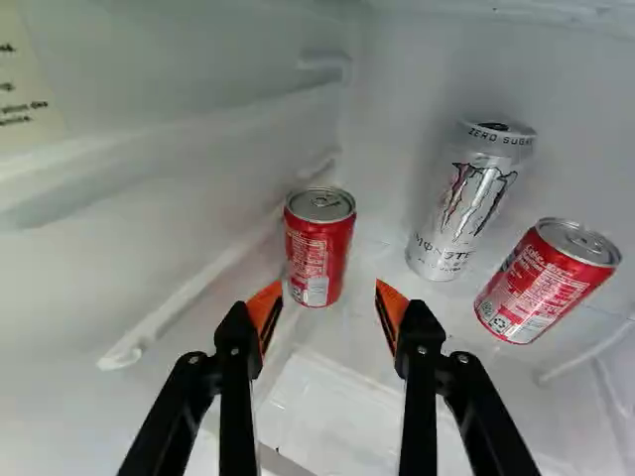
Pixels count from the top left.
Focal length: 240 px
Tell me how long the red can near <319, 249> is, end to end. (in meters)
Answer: about 0.110 m
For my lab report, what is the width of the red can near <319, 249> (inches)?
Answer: about 2.0 in
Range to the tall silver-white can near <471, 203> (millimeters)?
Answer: about 195 mm
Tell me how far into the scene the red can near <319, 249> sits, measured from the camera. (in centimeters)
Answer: about 17.7 cm
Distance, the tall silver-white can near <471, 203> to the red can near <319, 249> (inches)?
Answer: about 5.1 in
